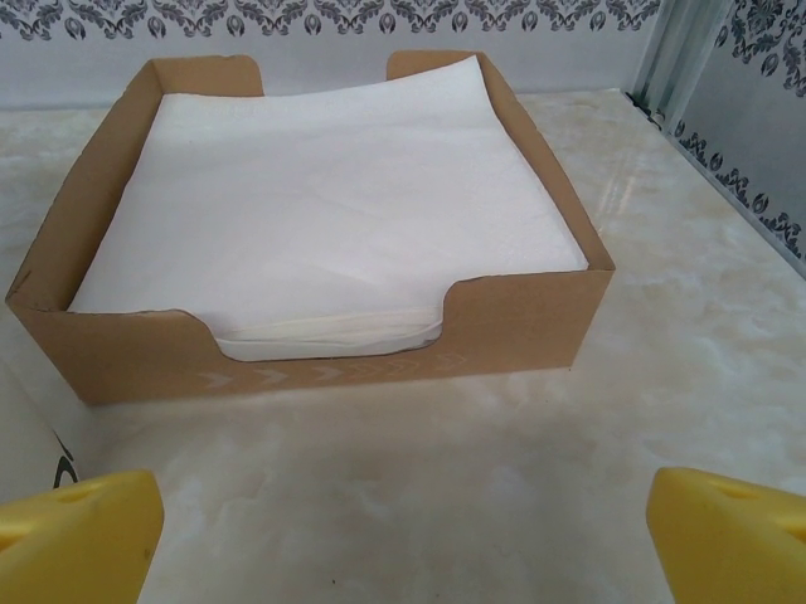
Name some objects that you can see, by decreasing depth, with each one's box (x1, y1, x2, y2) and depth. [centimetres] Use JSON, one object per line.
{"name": "white object", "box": [71, 58, 587, 360], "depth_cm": 21.2}
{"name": "brown cardboard box", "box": [6, 50, 615, 404], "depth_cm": 18.7}
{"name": "white object", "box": [0, 364, 77, 505], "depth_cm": 13.9}

